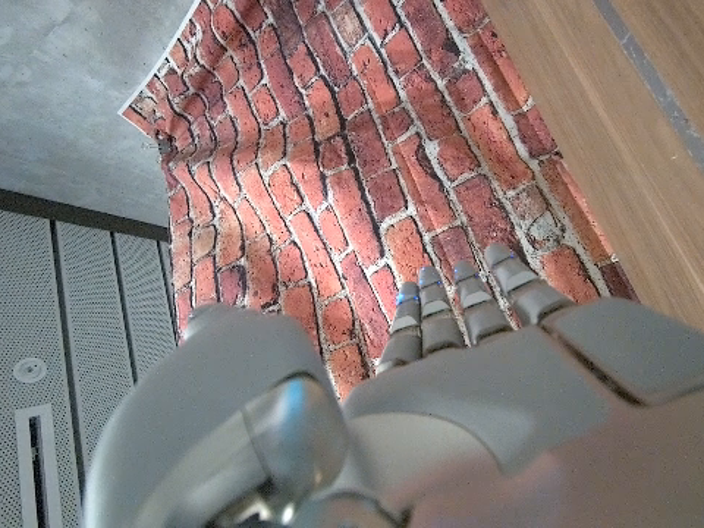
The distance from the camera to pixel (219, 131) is 37.2 in.
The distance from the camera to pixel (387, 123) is 25.5 in.
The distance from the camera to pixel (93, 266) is 55.8 in.
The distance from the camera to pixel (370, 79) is 28.6 in.
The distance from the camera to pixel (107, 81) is 41.6 in.
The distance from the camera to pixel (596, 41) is 11.4 in.
